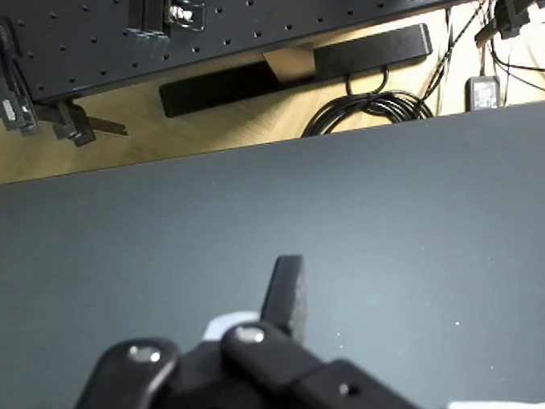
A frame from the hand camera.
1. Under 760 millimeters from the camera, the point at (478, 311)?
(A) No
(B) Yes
B
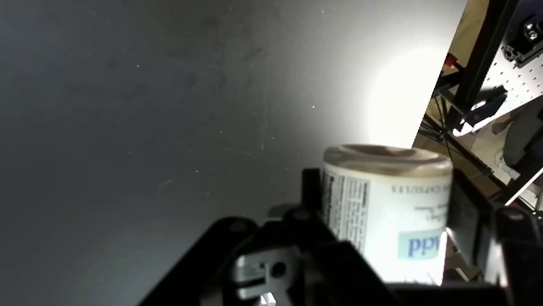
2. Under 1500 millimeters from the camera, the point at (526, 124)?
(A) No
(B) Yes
A
